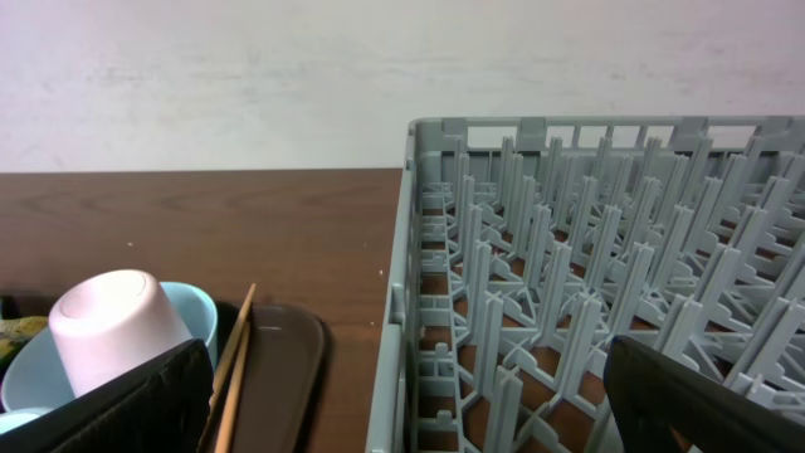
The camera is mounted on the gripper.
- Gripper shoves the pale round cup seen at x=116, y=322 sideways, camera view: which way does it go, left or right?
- Left
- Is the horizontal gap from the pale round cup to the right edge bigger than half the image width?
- Yes
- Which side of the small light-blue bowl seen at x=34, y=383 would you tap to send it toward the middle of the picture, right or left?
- Left
